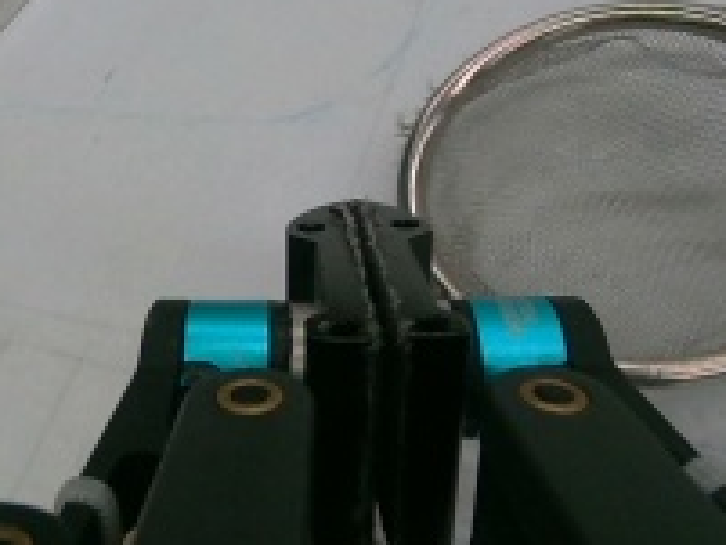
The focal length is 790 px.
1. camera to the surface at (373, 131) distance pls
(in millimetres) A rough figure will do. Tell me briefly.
The surface at (373, 131) is at a depth of 158 millimetres.
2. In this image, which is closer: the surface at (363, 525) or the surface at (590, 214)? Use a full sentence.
In this photo, of the surface at (363, 525) and the surface at (590, 214), the one closer to the camera is the surface at (363, 525).
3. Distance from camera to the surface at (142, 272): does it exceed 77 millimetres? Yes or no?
Yes
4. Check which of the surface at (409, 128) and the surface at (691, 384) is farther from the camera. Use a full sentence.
Of the surface at (409, 128) and the surface at (691, 384), the camera is farther from the surface at (409, 128).
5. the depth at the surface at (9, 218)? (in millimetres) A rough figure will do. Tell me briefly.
The surface at (9, 218) is at a depth of 169 millimetres.
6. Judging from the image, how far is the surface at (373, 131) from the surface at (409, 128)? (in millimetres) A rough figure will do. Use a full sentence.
The segment joining the surface at (373, 131) and the surface at (409, 128) has a length of 7 millimetres.
